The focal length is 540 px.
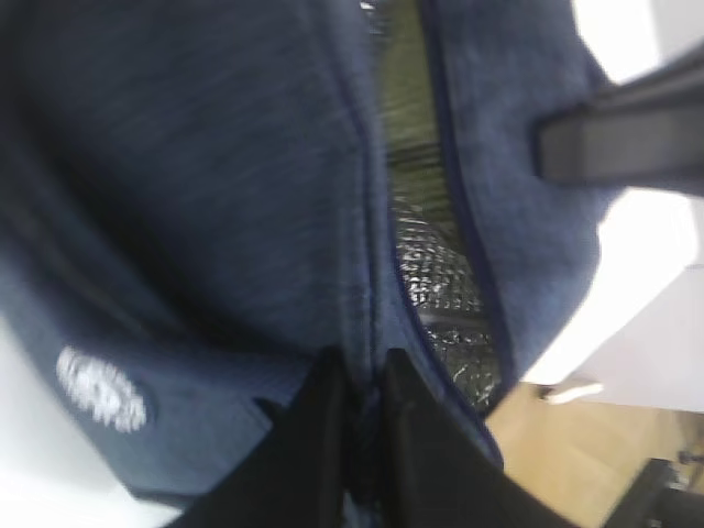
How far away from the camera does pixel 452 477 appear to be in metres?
0.071

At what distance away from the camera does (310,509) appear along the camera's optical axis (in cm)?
6.4

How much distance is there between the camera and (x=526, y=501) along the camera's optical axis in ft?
0.216

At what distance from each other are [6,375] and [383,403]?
7.28 inches

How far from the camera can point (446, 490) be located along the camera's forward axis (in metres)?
0.069

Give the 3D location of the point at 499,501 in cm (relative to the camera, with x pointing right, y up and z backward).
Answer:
(1.8, -3.1, -6.6)

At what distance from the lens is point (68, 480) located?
22.4 centimetres

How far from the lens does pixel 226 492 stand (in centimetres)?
6.8

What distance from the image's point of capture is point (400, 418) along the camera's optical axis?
87mm

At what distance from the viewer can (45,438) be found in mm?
220

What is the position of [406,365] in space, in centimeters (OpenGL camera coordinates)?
(1.0, -2.3, -10.3)

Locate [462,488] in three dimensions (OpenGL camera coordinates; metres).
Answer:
(0.014, -0.031, -0.069)

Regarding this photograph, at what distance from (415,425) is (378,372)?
2.0cm

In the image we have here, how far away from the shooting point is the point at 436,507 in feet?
0.211
